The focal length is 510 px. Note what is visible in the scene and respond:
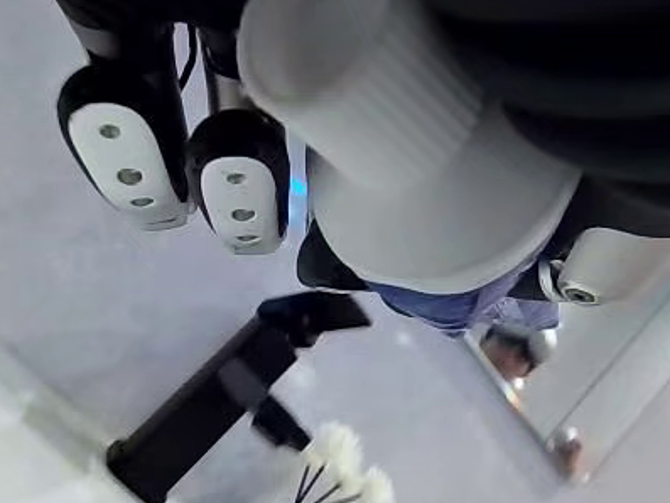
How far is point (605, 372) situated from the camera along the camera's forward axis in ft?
1.861

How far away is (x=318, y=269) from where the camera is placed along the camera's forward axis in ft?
0.483

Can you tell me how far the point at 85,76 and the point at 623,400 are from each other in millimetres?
645

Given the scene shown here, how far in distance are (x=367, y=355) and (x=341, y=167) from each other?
42.0 centimetres

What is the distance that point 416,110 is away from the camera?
62 mm

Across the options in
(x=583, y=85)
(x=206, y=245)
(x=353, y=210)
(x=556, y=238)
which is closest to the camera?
(x=583, y=85)

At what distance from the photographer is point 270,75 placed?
0.063m

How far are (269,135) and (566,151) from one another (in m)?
0.066

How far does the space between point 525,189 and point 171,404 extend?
394 millimetres

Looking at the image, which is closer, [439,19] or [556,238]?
[439,19]

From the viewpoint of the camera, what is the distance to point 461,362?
51.1cm

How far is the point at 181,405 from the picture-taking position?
394mm

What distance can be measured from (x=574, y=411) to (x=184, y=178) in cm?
55.7

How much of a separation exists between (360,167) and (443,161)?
0.038 ft

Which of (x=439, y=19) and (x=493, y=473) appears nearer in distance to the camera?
(x=439, y=19)

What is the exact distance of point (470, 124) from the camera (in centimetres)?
6.7

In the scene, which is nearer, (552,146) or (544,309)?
(552,146)

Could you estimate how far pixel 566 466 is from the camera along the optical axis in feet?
1.769

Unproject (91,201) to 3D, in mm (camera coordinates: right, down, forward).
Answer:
(-188, -38, 406)

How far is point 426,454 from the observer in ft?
1.607

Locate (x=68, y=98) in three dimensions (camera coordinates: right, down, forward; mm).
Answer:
(-49, -28, 97)

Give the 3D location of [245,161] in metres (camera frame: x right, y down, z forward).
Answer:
(-0.019, -0.019, 0.107)

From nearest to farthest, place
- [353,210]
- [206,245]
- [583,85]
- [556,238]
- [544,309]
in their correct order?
1. [583,85]
2. [353,210]
3. [556,238]
4. [544,309]
5. [206,245]
